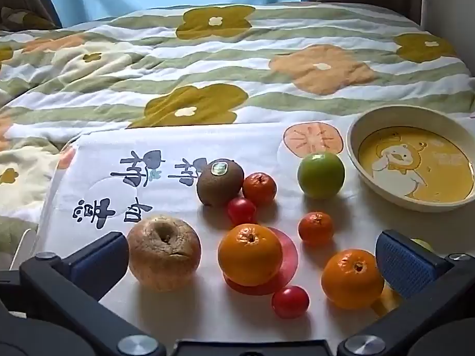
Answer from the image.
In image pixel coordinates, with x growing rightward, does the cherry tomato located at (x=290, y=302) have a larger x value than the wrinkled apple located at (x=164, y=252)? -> Yes
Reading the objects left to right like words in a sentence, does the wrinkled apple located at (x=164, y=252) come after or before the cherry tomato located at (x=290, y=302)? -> Before
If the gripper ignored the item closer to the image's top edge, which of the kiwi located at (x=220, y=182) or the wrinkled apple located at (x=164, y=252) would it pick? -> The wrinkled apple
